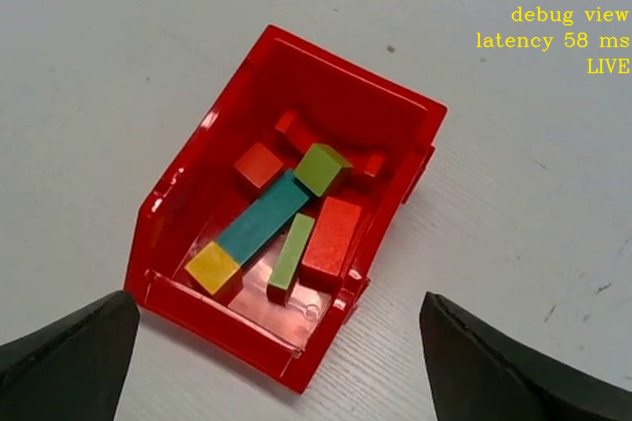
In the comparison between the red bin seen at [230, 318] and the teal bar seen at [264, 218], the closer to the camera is the red bin.
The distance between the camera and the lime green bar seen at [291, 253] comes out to 12.8 in.
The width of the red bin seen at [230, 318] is 4.7 in.
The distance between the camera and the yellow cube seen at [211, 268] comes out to 12.5 in.
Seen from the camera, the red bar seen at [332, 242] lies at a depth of 12.9 in.
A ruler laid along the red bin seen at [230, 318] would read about 7.1 in.
